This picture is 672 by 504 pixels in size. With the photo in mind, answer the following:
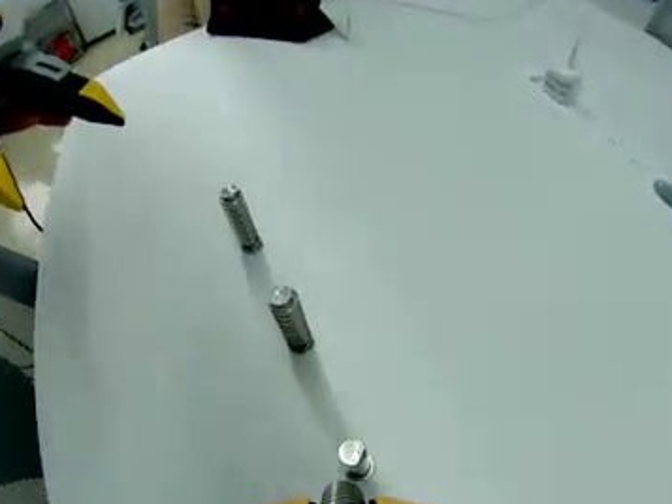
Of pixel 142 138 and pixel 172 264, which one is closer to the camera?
pixel 172 264

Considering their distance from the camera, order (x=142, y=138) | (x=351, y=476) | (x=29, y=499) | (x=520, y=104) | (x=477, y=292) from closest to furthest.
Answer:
1. (x=351, y=476)
2. (x=477, y=292)
3. (x=520, y=104)
4. (x=142, y=138)
5. (x=29, y=499)

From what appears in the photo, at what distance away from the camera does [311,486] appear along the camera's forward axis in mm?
185

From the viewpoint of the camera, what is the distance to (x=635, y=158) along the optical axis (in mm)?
325

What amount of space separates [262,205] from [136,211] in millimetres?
127

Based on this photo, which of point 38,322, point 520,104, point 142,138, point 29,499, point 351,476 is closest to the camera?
point 351,476

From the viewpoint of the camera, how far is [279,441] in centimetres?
20.3

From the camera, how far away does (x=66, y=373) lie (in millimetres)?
241

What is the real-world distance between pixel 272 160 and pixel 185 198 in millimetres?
84

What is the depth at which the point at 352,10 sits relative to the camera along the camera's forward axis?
1.945 ft

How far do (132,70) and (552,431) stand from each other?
0.746 metres

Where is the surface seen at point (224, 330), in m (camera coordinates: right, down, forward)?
(-0.073, 0.050, 0.250)

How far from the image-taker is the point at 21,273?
30.3 centimetres

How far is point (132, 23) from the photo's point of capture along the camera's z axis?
1.679 m

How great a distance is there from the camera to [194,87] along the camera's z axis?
472mm

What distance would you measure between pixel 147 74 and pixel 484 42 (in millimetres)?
508

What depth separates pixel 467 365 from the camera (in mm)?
219

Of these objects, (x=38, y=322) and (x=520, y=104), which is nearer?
(x=38, y=322)

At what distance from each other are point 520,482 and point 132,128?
20.60 inches

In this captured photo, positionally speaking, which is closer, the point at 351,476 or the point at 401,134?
the point at 351,476

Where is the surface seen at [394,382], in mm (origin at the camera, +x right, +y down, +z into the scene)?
(34, 75, 217)

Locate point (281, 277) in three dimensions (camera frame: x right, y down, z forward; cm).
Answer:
(-3.7, 1.7, 27.0)

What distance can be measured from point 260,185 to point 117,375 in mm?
189
